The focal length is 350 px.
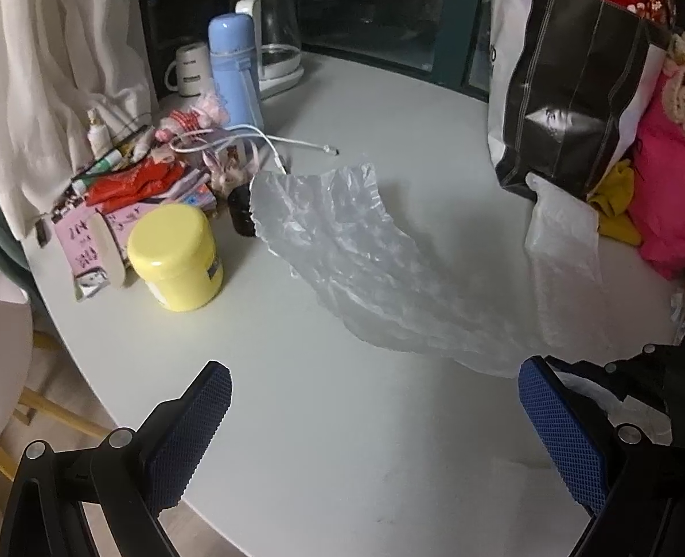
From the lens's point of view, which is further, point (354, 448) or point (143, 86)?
point (143, 86)

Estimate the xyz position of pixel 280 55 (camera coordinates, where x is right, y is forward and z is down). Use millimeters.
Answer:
(-133, 600, -442)

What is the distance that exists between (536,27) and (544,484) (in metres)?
0.474

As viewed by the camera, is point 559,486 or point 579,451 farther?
point 559,486

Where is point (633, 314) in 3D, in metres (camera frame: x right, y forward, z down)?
(0.350, 0.320, 0.049)

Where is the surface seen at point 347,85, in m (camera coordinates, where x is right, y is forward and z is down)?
(0.003, 0.649, -0.394)

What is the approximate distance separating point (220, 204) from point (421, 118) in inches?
15.02

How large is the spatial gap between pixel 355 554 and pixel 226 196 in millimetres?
382

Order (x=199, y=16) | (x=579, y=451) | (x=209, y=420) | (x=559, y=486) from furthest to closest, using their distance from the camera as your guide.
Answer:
(x=199, y=16) → (x=559, y=486) → (x=209, y=420) → (x=579, y=451)

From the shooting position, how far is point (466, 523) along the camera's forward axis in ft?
0.688

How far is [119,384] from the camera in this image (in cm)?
27.4

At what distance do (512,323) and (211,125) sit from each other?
0.476m

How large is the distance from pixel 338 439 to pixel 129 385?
19.7 centimetres

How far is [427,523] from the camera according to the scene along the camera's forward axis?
0.699 feet

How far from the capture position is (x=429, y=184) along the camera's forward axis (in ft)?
1.474

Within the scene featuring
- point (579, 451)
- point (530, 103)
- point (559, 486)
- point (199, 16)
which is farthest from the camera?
point (199, 16)

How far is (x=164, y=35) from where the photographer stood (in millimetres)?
652

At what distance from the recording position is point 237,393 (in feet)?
0.914

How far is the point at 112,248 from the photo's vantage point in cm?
35.9

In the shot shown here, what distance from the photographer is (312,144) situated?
0.491 m

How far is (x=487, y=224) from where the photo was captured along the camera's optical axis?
405 millimetres

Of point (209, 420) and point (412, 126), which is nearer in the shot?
point (209, 420)

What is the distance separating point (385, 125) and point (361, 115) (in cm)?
5.0
